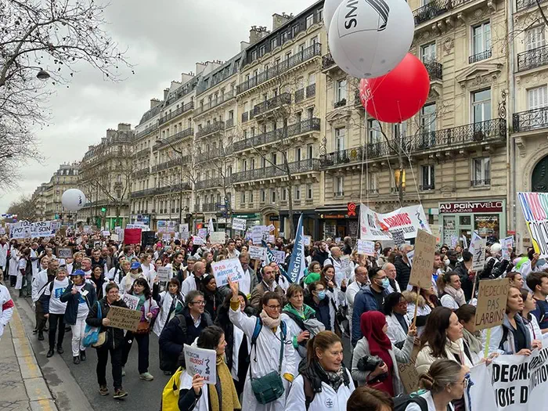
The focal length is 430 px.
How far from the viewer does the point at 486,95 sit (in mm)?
21891

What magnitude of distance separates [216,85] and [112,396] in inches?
1802

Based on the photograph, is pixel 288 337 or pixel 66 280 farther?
pixel 66 280

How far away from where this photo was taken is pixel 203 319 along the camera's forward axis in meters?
4.66

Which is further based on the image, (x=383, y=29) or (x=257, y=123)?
(x=257, y=123)

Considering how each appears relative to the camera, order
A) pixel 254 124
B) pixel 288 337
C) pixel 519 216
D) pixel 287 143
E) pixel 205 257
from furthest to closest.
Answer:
pixel 254 124, pixel 287 143, pixel 519 216, pixel 205 257, pixel 288 337

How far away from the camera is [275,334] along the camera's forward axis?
158 inches

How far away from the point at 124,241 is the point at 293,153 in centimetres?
1975

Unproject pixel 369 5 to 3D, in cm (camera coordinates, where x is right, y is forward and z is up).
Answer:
(175, 789, 369)

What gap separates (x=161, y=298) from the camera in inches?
282

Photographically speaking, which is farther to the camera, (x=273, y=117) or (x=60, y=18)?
(x=273, y=117)

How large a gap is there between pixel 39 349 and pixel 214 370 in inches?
252

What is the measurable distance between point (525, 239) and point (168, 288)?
18017 millimetres

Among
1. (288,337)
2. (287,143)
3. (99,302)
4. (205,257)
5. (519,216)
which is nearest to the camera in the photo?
(288,337)

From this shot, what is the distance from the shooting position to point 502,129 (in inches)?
808

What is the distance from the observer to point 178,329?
4.43m

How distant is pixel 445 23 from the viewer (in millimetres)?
23406

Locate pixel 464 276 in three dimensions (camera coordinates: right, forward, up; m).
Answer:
(3.71, 8.35, -1.39)

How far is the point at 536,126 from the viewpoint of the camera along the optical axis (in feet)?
63.7

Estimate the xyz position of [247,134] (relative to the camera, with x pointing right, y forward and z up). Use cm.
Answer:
(-258, 4212, 700)

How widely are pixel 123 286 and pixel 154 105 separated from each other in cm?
6846

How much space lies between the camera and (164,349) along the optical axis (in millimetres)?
4355

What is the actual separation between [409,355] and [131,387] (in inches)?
164
